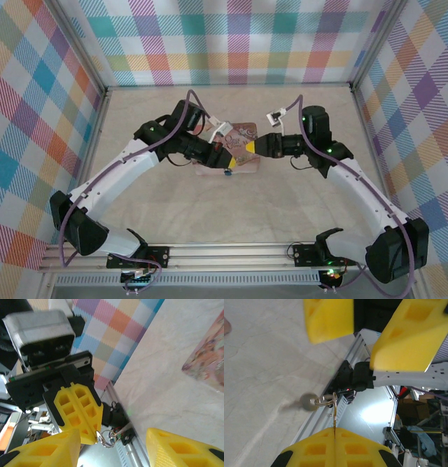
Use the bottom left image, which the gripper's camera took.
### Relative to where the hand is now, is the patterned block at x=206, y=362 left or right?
Right.

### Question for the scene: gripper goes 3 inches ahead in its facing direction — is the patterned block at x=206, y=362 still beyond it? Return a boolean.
True

